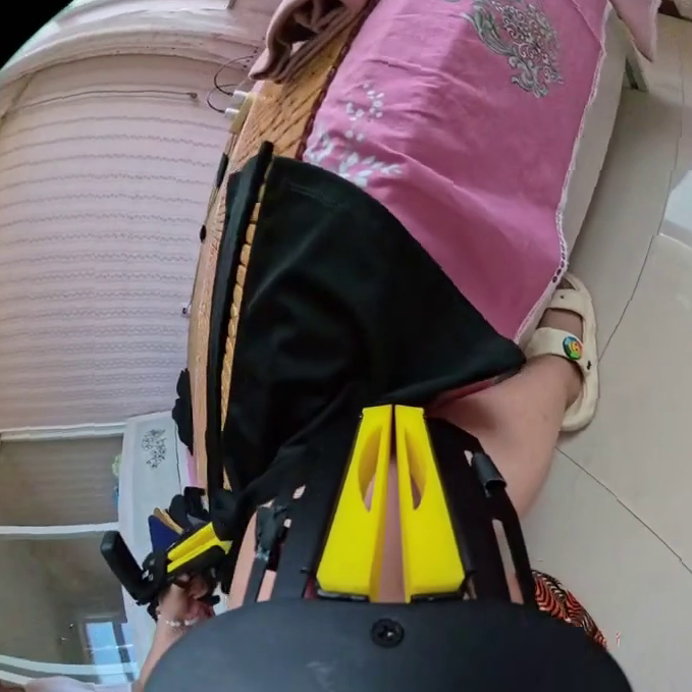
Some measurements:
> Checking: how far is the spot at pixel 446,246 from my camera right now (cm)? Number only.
19.7
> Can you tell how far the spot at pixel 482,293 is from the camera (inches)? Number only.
9.1
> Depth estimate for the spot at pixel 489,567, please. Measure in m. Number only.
0.046
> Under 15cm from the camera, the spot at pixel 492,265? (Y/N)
N
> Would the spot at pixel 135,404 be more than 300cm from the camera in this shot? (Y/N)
N
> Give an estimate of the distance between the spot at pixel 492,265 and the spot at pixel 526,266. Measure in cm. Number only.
4.7
